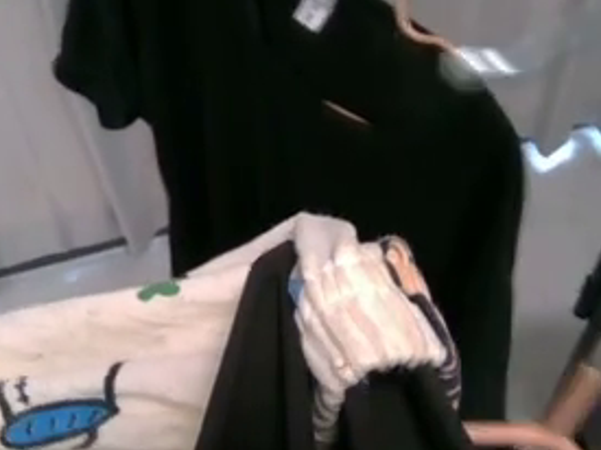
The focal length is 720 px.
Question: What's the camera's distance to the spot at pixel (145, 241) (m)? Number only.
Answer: 1.63

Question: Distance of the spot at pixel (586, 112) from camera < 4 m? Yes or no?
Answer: Yes

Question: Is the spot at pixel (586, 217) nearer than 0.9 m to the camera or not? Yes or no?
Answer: No

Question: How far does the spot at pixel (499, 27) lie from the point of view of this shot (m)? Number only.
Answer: 1.62

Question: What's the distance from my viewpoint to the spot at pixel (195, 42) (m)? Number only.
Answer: 0.50

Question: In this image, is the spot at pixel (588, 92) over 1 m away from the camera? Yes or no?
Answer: Yes

